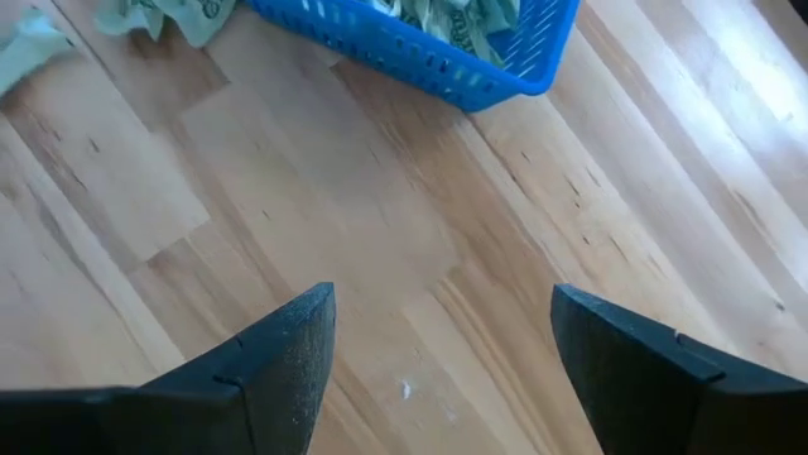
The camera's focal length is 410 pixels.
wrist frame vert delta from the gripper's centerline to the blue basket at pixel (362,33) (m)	up: 0.07
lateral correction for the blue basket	left
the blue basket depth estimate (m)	0.17
